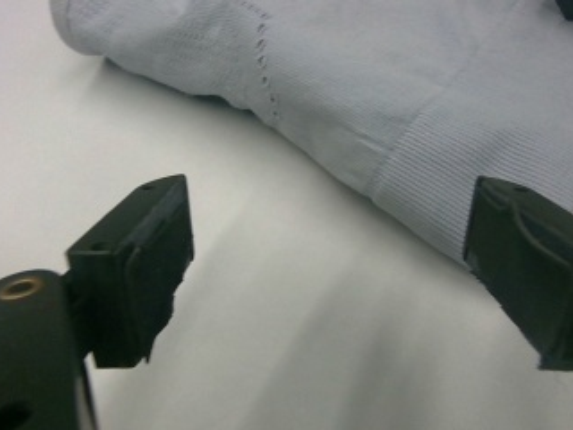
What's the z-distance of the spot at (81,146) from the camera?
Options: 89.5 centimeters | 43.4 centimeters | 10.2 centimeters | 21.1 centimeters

21.1 centimeters

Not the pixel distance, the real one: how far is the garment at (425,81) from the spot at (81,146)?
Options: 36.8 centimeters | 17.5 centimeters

17.5 centimeters

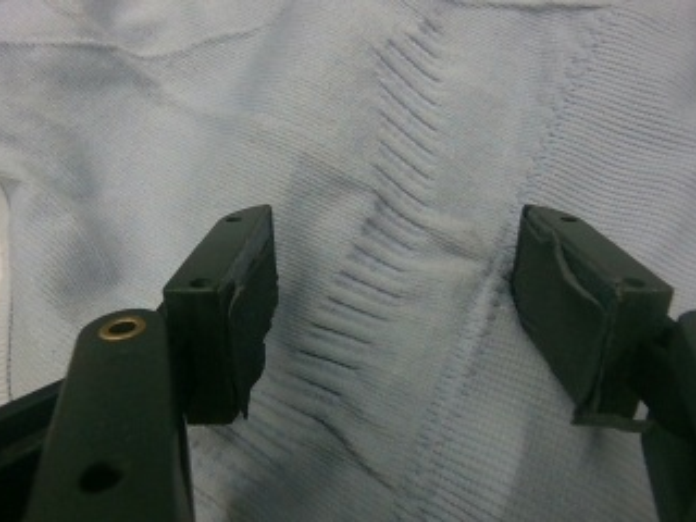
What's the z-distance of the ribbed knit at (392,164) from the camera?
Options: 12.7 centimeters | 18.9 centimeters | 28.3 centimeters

12.7 centimeters

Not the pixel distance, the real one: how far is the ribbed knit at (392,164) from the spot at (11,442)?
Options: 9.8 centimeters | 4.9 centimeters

9.8 centimeters

